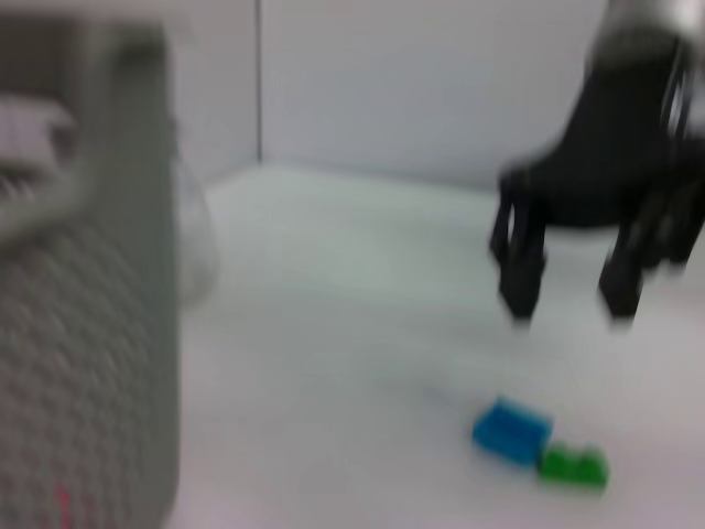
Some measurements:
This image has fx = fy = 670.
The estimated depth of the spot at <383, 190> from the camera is 32.8 inches.
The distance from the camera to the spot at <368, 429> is 14.8 inches.
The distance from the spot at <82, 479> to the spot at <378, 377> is 9.3 inches.
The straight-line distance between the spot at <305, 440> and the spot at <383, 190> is 20.2 inches.
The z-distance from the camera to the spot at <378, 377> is 16.8 inches.
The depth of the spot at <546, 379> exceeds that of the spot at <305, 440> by 3.0 inches.
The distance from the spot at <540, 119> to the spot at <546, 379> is 15.8 inches.
